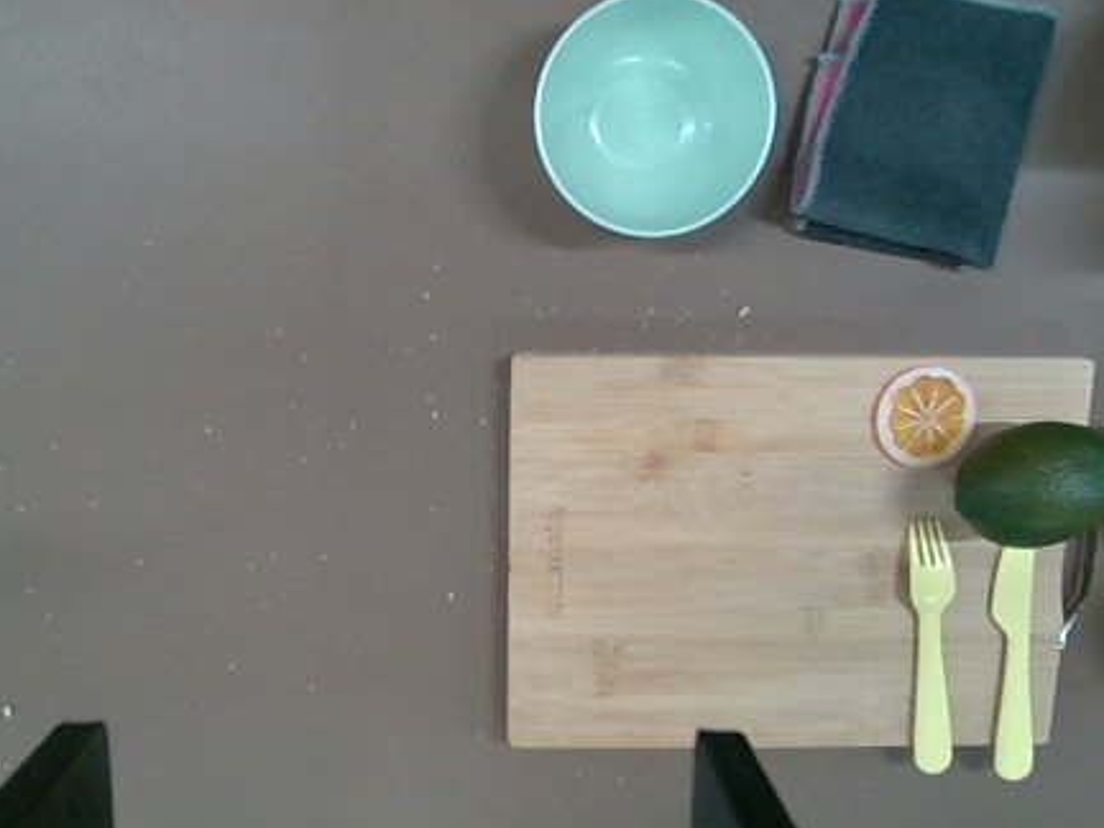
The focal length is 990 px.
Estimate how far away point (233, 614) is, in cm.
59.3
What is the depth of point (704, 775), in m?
0.14
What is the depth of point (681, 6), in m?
0.48
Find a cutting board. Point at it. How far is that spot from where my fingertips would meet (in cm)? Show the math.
Where the fingertips would meet: pixel (411, 752), depth ≈ 16.4 cm
Cutting board: pixel (711, 509), depth ≈ 56.5 cm
Forward = object depth - fingertip depth = 56.5 - 16.4 = 40.1 cm
Right of the fingertips ≈ 14.5 cm
Down from the fingertips ≈ 0.7 cm
Total distance = √(forward² + right² + down²) = √(40.1² + 14.5² + 0.7²) = 42.6 cm
